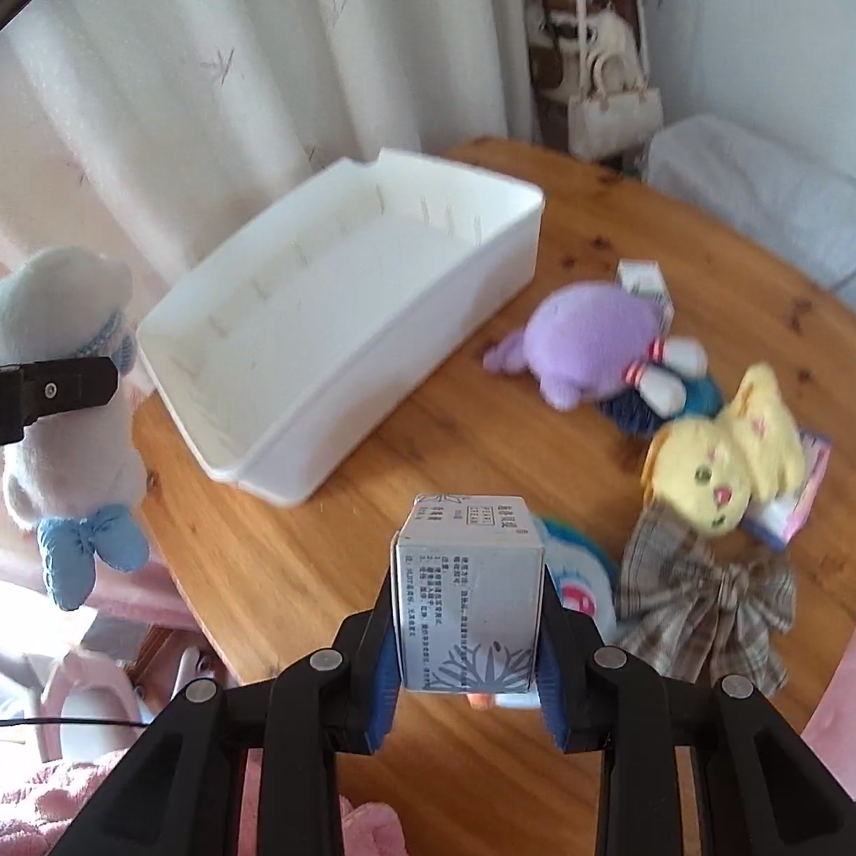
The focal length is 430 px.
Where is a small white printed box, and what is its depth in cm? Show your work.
Position in the image: (469, 588)
Edge pixels: (393, 593), (542, 597)
Size in the image = sqrt((542 - 393)^2 + (597 - 593)^2) = 149 px
Physical size: about 3.2 cm
Distance = focal length * physical size / size in the image = 430 * 3.2 / 149 = 9.2 cm
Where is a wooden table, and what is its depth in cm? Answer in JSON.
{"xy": [296, 574], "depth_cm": 30.1}
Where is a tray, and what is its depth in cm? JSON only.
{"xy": [324, 304], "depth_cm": 35.9}
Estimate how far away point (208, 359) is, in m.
0.330
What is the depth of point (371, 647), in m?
0.080
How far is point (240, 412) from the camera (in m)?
0.322
